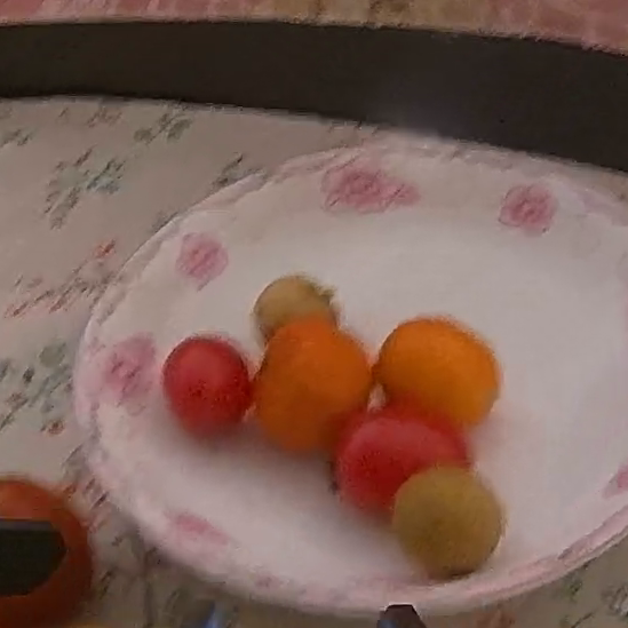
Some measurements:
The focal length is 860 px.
If the small yellow-brown fruit at (x=444, y=517) were pushed sideways toward the image's nearest edge, would it go left or right?
1. left 2. right
Answer: 2. right
If I flick the small yellow-brown fruit at (x=444, y=517) sideways toward whichever left-or-right border of the image is closest, does it go left or right?
1. right 2. left
Answer: 1. right
